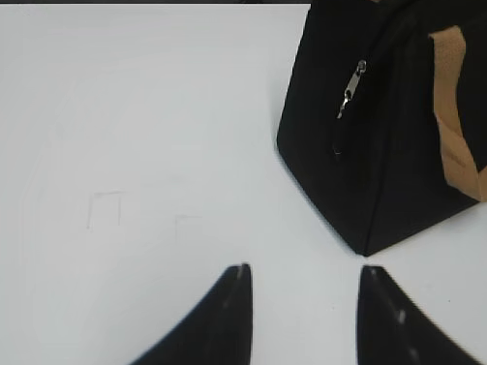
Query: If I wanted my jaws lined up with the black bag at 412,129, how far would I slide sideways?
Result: right: 2.9 in
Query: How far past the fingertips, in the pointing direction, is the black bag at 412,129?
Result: 8.2 in
